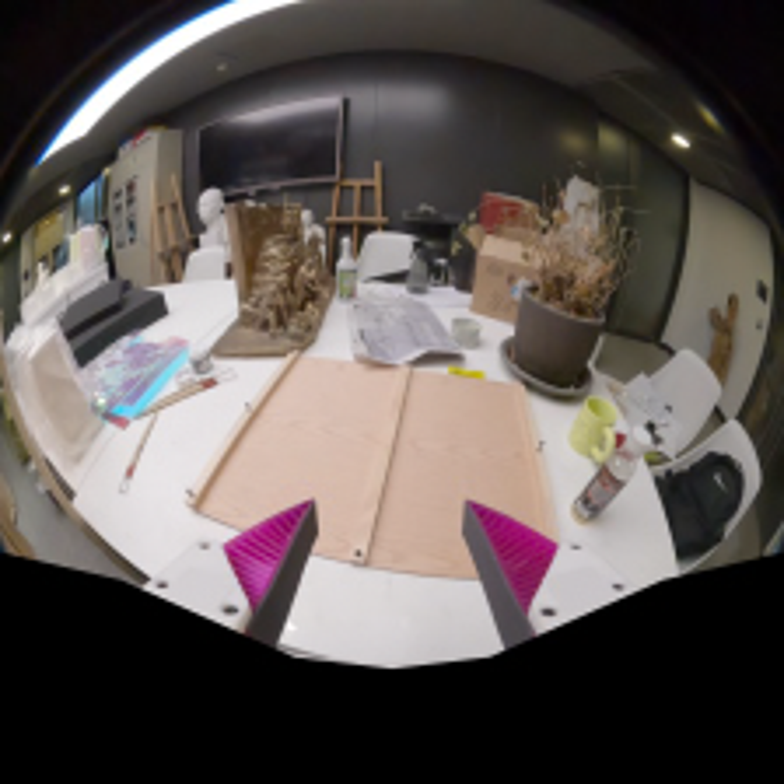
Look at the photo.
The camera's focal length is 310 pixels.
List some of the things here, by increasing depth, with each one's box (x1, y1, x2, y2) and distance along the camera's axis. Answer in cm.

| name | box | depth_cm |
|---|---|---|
| clear glass bottle | [570, 427, 654, 522] | 33.6 |
| yellow-green mug | [570, 396, 620, 462] | 48.4 |
| wooden board | [196, 357, 556, 578] | 49.8 |
| brown relief sculpture | [214, 203, 332, 357] | 72.7 |
| newspaper | [350, 298, 462, 364] | 85.9 |
| cardboard box | [472, 234, 539, 326] | 87.4 |
| clear glass bottle | [336, 238, 357, 301] | 95.1 |
| clear glass bottle | [406, 242, 430, 294] | 105.6 |
| white chair | [357, 231, 416, 284] | 190.3 |
| white chair | [182, 248, 228, 284] | 201.6 |
| wooden easel | [150, 175, 192, 284] | 208.4 |
| wooden easel | [326, 161, 388, 270] | 232.0 |

